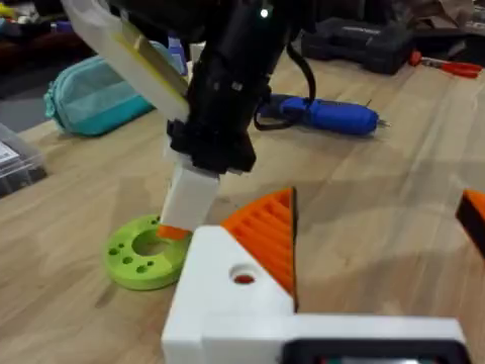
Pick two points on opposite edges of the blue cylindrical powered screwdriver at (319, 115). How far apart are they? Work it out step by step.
Physical size ≈ 4.4 cm
Edges: (318, 128), (322, 100)
Apparent size = √((322 - 318)² + (128 - 100)²) = 28 px
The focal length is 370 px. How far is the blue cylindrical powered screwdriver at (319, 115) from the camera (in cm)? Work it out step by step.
Depth = focal length × physical size / apparent size = 370 × 4.4 / 28 = 58.1 cm
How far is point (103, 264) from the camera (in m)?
0.363
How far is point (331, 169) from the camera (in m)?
0.507
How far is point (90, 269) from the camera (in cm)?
35.7
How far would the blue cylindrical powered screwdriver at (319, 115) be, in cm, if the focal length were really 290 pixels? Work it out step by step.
Depth = focal length × physical size / apparent size = 290 × 4.4 / 28 = 45.6 cm
